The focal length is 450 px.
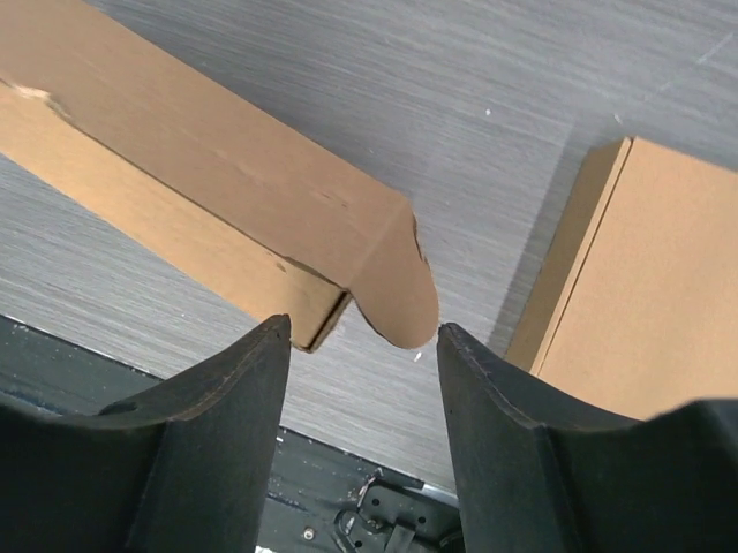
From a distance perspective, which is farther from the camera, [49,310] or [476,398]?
[49,310]

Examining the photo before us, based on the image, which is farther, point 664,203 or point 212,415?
point 664,203

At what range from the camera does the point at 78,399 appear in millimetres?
379

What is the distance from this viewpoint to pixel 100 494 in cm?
5.3

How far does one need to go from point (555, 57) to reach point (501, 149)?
3.01 inches

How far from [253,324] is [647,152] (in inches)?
11.87

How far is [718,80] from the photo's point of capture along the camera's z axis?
0.324m

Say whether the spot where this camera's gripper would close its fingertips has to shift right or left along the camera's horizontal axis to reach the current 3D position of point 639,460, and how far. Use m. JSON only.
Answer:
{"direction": "right", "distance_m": 0.030}

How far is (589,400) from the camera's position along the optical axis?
0.950ft

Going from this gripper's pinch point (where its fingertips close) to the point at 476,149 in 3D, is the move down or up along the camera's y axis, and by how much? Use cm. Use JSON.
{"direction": "up", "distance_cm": 11.3}

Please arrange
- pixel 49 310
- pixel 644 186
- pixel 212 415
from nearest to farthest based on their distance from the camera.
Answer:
pixel 212 415 < pixel 644 186 < pixel 49 310

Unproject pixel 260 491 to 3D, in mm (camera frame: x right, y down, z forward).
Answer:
(-28, 55, 114)

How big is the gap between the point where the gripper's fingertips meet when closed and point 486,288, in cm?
22.0

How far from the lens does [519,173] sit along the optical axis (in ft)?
1.111

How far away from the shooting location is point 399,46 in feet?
1.099

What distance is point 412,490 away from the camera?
0.371m

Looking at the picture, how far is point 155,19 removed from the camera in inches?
13.53

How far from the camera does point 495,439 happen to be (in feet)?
0.276

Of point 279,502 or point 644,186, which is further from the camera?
point 279,502

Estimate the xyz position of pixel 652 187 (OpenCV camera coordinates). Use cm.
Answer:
(17.3, -5.5, 27.4)

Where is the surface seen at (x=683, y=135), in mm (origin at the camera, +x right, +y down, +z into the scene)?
(230, -104, 329)

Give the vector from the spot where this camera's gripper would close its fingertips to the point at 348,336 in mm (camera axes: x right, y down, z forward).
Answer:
(-15, 30, 210)

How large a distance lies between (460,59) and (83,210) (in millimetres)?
319

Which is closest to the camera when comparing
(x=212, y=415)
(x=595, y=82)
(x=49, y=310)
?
(x=212, y=415)

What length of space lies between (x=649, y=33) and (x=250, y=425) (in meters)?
0.381

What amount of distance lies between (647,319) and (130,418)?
0.301 metres

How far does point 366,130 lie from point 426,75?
60 millimetres
